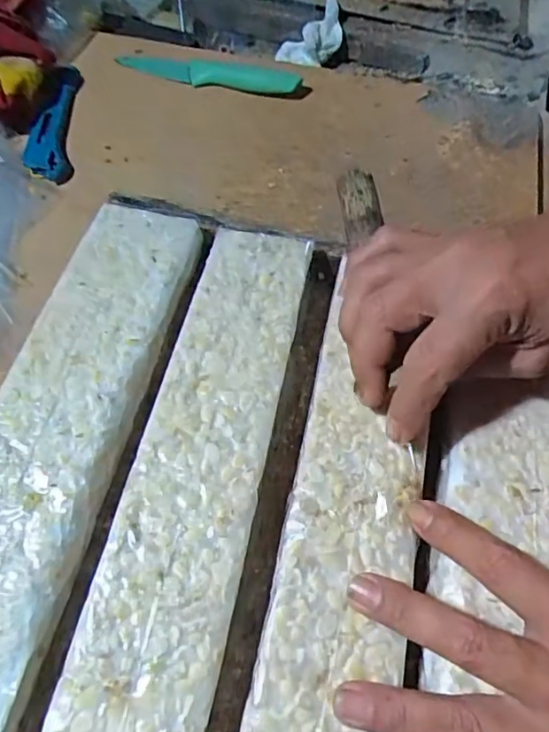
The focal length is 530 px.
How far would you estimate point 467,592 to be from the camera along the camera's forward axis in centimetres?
23.7

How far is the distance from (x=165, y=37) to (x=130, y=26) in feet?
0.144

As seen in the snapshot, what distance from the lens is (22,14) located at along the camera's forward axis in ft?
1.494

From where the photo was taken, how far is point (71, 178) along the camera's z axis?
42.9cm

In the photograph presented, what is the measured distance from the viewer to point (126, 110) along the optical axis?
464 millimetres

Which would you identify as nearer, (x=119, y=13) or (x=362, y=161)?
(x=362, y=161)

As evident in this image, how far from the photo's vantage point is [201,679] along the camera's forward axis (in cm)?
22.0

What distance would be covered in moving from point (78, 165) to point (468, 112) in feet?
1.128

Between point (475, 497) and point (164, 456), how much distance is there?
15.4cm

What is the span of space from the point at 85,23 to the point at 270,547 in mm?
507

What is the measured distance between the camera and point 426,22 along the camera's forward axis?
1.695ft

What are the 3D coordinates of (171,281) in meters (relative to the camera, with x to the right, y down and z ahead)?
(-0.062, -0.051, 0.319)

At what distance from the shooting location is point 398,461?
10.54 inches

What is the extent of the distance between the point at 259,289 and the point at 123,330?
0.267 ft

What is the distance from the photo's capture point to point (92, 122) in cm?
45.2

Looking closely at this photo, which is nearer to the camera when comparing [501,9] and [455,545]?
[455,545]

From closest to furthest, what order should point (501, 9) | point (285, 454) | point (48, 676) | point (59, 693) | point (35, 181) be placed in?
1. point (59, 693)
2. point (48, 676)
3. point (285, 454)
4. point (35, 181)
5. point (501, 9)

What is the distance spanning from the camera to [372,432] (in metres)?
0.274

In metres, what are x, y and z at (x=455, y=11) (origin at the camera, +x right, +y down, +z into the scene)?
(0.175, -0.343, 0.510)

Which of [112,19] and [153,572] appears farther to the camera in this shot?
[112,19]

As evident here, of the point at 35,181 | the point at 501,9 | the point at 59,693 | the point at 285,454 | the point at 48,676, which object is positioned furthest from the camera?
the point at 501,9

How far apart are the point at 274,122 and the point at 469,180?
174 millimetres

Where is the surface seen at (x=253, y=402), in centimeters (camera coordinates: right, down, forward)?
(-1.1, 1.9, 27.9)
